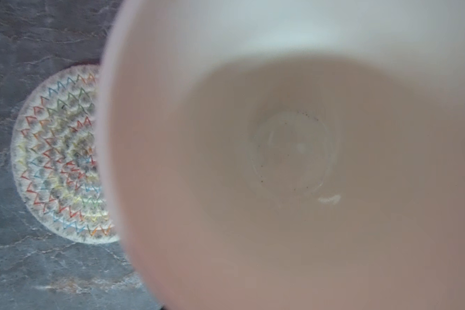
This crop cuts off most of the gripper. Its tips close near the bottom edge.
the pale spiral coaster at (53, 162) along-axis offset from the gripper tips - 0.076m
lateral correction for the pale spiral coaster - Left
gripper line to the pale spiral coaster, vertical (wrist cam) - 0.024m up
